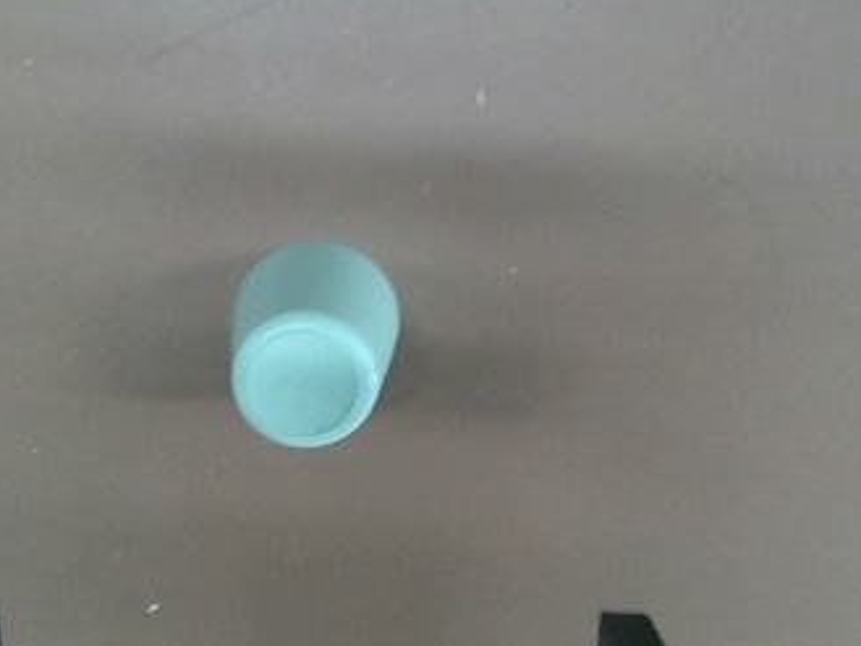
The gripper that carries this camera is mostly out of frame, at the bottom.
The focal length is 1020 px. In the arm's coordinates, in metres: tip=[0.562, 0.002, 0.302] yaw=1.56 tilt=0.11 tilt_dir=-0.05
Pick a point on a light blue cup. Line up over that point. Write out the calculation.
Light blue cup: pixel (315, 317)
Spot straight below the gripper: (349, 260)
Gap right in the image: about -0.011 m
Gap up in the image: about -0.009 m
Image right, in the arm's axes = (cos(yaw), sin(yaw)) = (cos(1.56), sin(1.56)) = (0.011, 1.000)
Image up, in the arm's axes = (-sin(yaw), cos(yaw)) = (-1.000, 0.011)
Move = gap right * image right + gap up * image up = -0.011 * (0.011, 1.000) + (-0.009) * (-1.000, 0.011) = (0.009, -0.011) m
Target = tip + move = (0.562, 0.002) + (0.009, -0.011) = (0.571, -0.009) m
Distance to move = sqrt(0.009^2 + (-0.011)^2) = 0.014 m
Lined up to begin with (within 0.02 m)? 0.014 < 0.02, so yes
